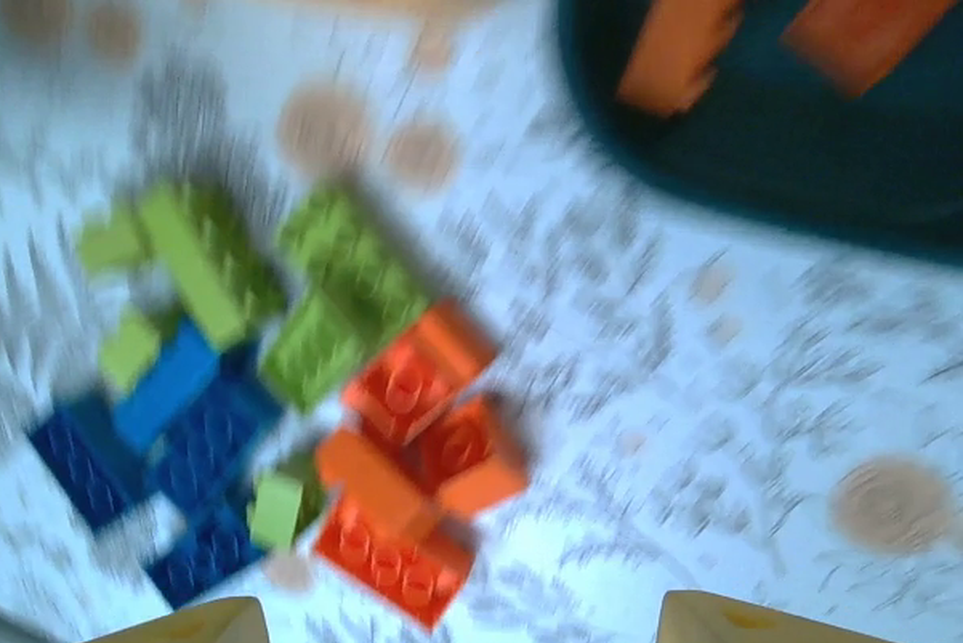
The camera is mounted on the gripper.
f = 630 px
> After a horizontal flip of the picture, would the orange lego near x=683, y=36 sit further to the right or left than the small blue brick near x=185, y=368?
left
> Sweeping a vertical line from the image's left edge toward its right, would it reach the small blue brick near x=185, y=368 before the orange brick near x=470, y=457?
yes
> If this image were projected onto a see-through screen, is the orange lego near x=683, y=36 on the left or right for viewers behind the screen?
left
